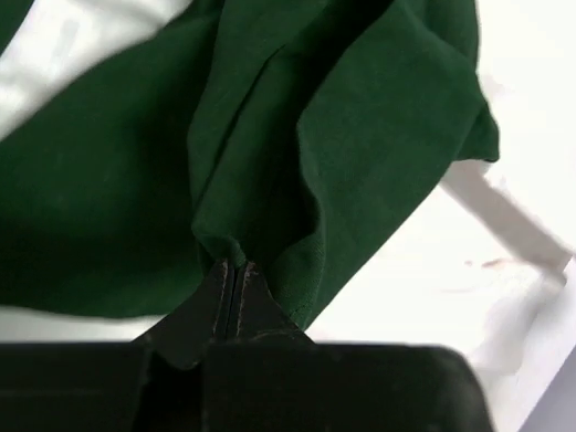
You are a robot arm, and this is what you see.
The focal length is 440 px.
Prompt: Which is closer: the green cloth located at (x=274, y=150), point (x=517, y=413)?
Response: the green cloth located at (x=274, y=150)

Prompt: Please estimate how far point (x=456, y=231) lies from point (x=48, y=333). In m, please.
Response: approximately 0.328 metres

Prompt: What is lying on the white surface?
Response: A dark green cloth is lying on the white surface.

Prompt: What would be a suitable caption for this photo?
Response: A robot gripper reaches toward a crumpled dark green cloth on a white surface.

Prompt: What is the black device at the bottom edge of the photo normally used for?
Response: It is a gripper, used for grasping and moving objects.

Prompt: Compute the norm of the vector from the green cloth located at (x=274, y=150) to point (x=73, y=233). In m, please.
Response: approximately 0.098 metres

